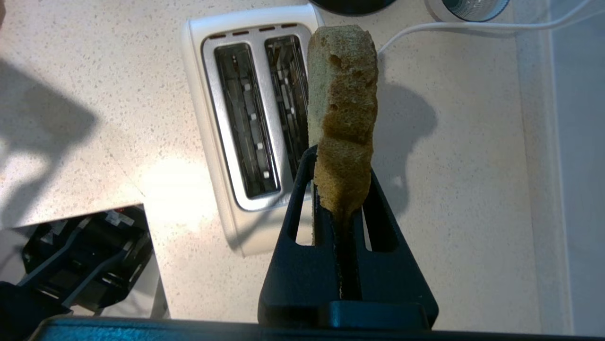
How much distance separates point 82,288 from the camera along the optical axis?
815mm

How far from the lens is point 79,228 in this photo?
0.920 metres

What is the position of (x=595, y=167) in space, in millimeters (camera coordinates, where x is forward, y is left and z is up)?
(402, -396, 4)

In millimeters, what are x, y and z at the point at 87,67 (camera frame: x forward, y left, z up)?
(357, 250, 122)

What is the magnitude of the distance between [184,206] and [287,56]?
0.815 feet

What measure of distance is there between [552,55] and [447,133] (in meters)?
0.172

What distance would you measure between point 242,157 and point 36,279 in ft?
2.780

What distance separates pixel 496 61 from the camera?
17.59 inches

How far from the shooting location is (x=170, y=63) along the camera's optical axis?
0.372 m

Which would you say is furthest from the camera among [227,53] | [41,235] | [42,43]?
[41,235]

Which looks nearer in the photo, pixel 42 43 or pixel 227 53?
pixel 227 53

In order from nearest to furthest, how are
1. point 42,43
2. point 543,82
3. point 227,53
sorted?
point 227,53 < point 42,43 < point 543,82

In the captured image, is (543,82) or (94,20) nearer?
(94,20)

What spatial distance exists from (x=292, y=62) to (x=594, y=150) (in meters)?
0.430

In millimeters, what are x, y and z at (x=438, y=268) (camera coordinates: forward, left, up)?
(463, -211, -149)

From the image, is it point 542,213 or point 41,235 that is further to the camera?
point 41,235

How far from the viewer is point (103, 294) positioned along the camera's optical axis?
946mm

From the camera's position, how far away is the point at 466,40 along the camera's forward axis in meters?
0.436

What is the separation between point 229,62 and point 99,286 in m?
1.005

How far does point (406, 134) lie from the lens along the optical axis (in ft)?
1.424

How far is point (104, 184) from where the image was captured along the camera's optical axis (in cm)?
37.5

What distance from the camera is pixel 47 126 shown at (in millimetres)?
357

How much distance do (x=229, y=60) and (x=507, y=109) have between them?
427 mm
